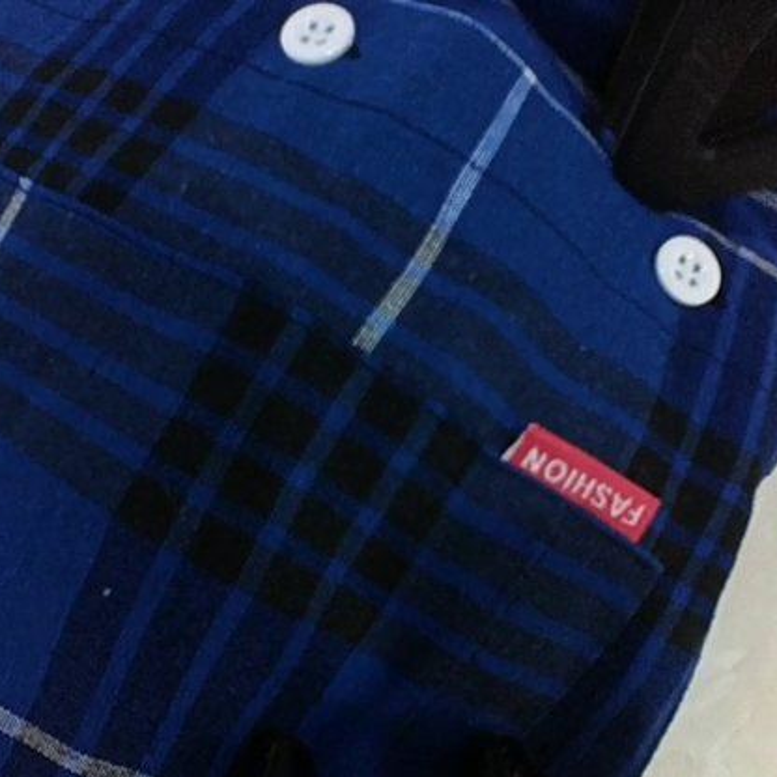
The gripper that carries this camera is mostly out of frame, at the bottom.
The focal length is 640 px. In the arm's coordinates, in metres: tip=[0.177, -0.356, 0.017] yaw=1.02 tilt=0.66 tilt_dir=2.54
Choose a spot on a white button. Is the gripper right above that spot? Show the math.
White button: at (320, 32)
Where the gripper would land: (386, 767)
Gap right in the image: about -0.011 m
Gap up in the image: about 0.116 m
Image right, in the arm's axes = (cos(yaw), sin(yaw)) = (cos(1.02), sin(1.02)) = (0.523, 0.852)
Image up, in the arm's axes = (-sin(yaw), cos(yaw)) = (-0.852, 0.523)
Move = gap right * image right + gap up * image up = -0.011 * (0.523, 0.852) + 0.116 * (-0.852, 0.523) = (-0.105, 0.051) m
Target = tip + move = (0.177, -0.356) + (-0.105, 0.051) = (0.072, -0.305) m
Distance to move = sqrt((-0.105)^2 + 0.051^2) = 0.117 m
Lined up (within 0.02 m)? 0.117 >= 0.02, so no
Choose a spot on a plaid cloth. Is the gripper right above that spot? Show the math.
Plaid cloth: at (183, 325)
Where the gripper would land: (386, 767)
Gap right in the image: about -0.030 m
Gap up in the image: about 0.066 m
Image right, in the arm's axes = (cos(yaw), sin(yaw)) = (cos(1.02), sin(1.02)) = (0.523, 0.852)
Image up, in the arm's axes = (-sin(yaw), cos(yaw)) = (-0.852, 0.523)
Move = gap right * image right + gap up * image up = -0.030 * (0.523, 0.852) + 0.066 * (-0.852, 0.523) = (-0.072, 0.009) m
Target = tip + move = (0.177, -0.356) + (-0.072, 0.009) = (0.105, -0.347) m
Distance to move = sqrt((-0.072)^2 + 0.009^2) = 0.073 m
Lined up (within 0.02 m)? 0.073 >= 0.02, so no
